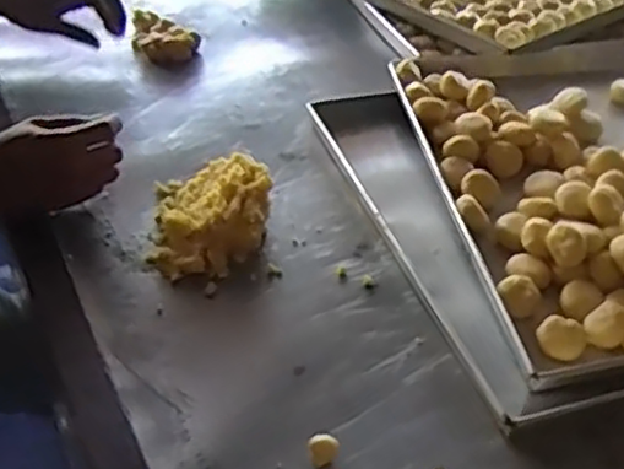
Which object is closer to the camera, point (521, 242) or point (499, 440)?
point (499, 440)

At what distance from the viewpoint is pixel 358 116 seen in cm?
98.9

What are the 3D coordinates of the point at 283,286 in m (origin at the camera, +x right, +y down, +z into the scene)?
(-0.024, 0.048, 0.775)

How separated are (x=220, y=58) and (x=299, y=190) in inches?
11.94

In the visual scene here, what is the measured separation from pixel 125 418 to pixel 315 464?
147 millimetres

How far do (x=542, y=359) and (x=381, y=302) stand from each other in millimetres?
155

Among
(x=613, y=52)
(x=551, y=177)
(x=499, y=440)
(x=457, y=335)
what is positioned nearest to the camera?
(x=499, y=440)

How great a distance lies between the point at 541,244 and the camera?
0.75 metres

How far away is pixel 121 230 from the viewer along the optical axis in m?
0.83

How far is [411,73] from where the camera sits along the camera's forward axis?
0.98 m

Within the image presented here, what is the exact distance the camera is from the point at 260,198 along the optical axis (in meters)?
0.80

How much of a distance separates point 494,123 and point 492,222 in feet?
0.51

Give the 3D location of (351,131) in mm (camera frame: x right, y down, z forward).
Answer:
(48, -119, 977)

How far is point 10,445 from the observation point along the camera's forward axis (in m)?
1.45

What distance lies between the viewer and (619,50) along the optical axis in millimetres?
1101

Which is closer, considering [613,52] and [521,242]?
[521,242]

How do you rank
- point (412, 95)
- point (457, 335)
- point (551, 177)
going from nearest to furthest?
1. point (457, 335)
2. point (551, 177)
3. point (412, 95)

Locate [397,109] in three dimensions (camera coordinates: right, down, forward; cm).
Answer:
(10.3, -14.6, 98.2)

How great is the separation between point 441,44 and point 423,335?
50.2 centimetres

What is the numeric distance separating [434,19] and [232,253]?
498 mm

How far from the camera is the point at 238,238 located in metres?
0.79

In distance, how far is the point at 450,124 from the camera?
0.90m

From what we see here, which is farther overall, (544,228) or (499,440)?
(544,228)
